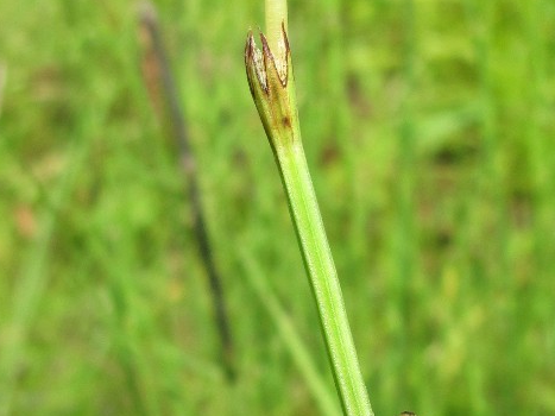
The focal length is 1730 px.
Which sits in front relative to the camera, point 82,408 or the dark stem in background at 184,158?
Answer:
the dark stem in background at 184,158
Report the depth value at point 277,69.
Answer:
11.0 cm
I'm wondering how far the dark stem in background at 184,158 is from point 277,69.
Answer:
13.5 cm
